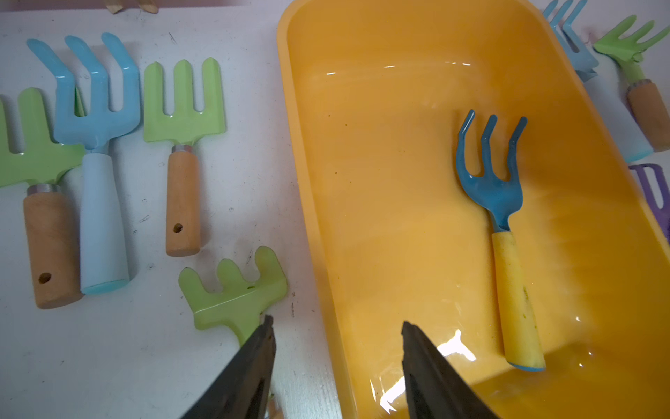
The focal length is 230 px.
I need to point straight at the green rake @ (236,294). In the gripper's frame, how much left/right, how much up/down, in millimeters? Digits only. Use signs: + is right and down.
(-78, 54)

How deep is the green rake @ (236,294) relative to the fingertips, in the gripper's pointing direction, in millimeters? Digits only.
73

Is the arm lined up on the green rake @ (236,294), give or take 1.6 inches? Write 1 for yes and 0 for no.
0

